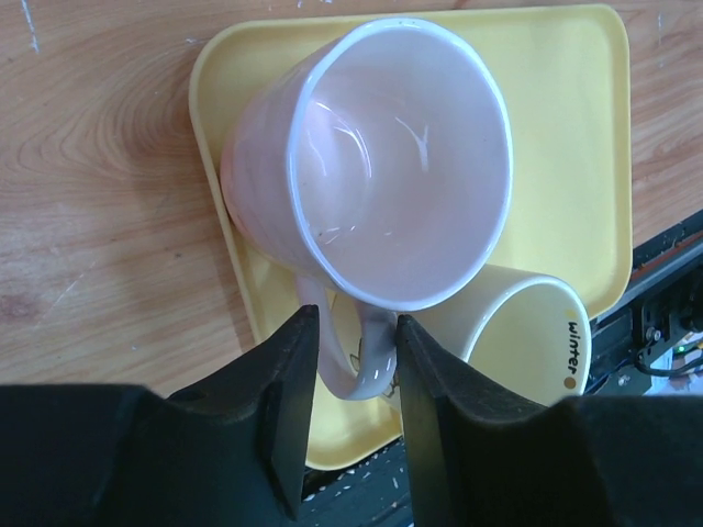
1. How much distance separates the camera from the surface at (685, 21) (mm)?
About 359 mm.
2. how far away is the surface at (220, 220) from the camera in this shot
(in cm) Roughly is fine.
Depth: 18 cm.
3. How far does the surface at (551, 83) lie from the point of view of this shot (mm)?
That's 285 mm.
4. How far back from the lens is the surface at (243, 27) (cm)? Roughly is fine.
I'd say 17 cm.
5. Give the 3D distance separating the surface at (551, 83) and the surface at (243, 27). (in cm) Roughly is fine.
approx 21 cm
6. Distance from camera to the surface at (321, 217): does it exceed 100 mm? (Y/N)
Y
